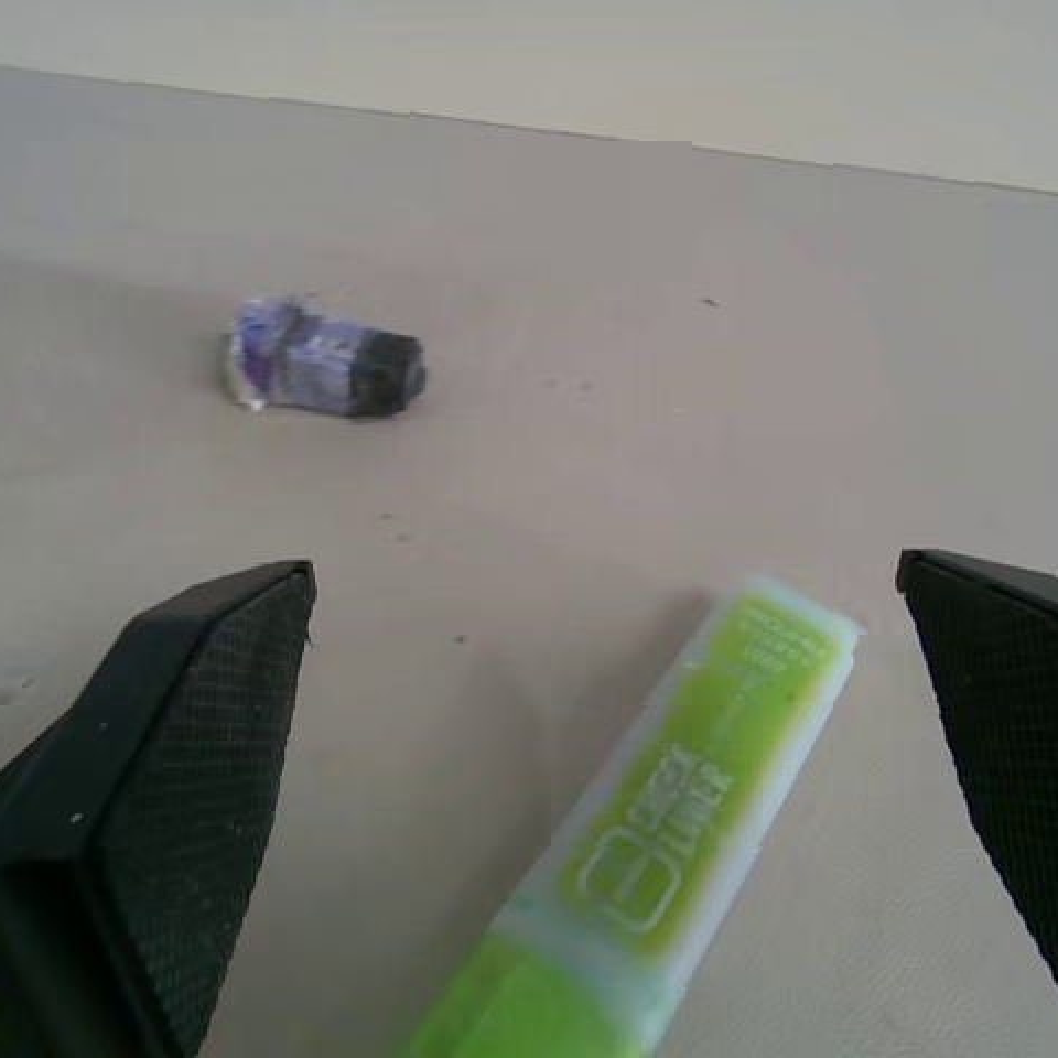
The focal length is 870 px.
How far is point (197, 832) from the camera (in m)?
0.069
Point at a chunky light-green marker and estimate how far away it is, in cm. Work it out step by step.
Location: (673, 858)
Opposite edges: (577, 805), (727, 909)
Size in the image = sqrt((727 - 577)**2 + (909 - 805)**2) = 183 px
Real size ~ 2.4 cm
Distance from the camera = focal length * real size / size in the image = 870 * 2.4 / 183 = 11.4 cm
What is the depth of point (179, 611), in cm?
7.6
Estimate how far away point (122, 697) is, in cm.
6.6
